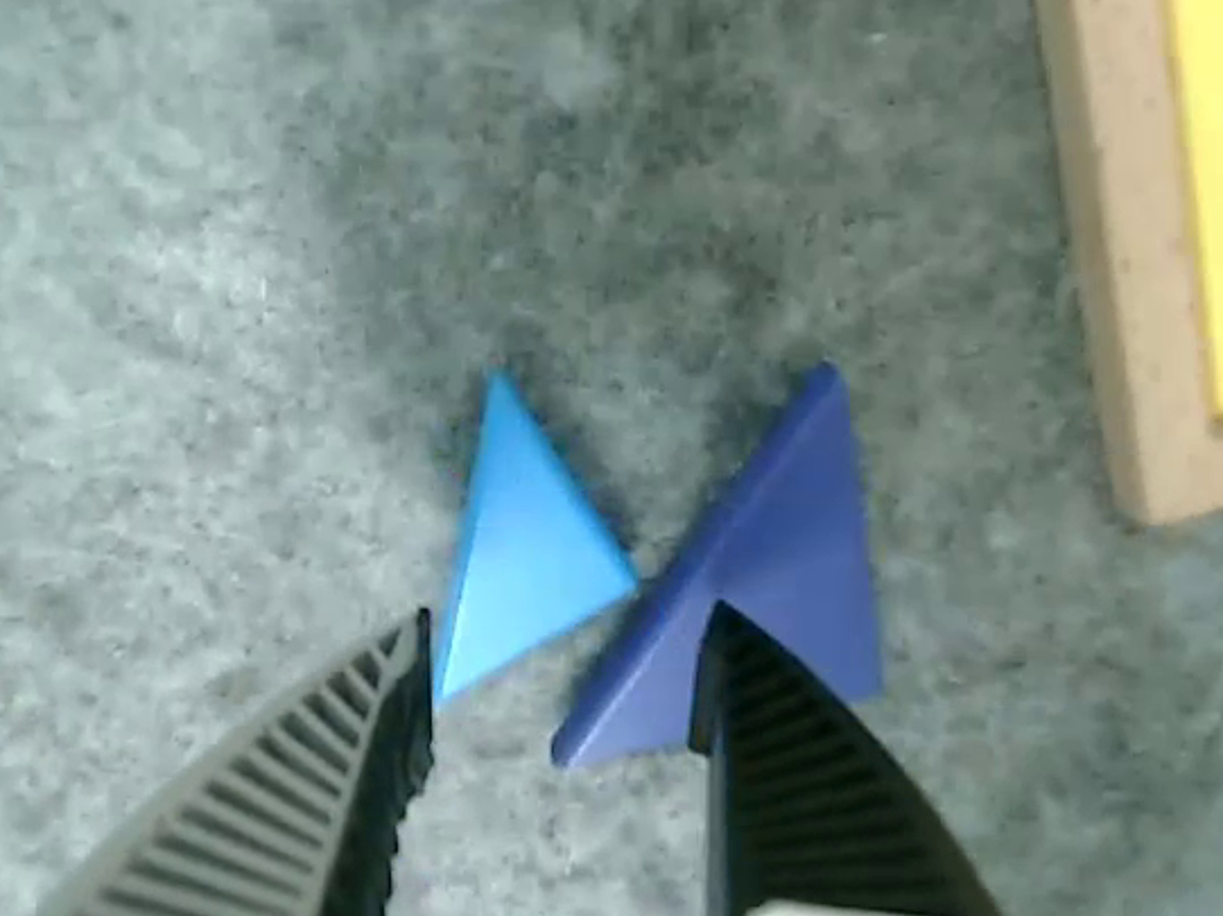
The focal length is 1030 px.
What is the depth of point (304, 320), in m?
0.138
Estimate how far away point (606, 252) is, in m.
0.134
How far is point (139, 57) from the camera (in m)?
0.123
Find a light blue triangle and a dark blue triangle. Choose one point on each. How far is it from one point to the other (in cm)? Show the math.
Light blue triangle: pixel (539, 568), depth ≈ 14.5 cm
Dark blue triangle: pixel (776, 548), depth ≈ 14.4 cm
Difference in the image plane ≈ 3.3 cm
Depth difference = 14.5 - 14.4 = 0.1 cm
Straight-line distance = √(difference in the image plane² + depth difference²) = √(3.3² + 0.1²) = 3.3 cm
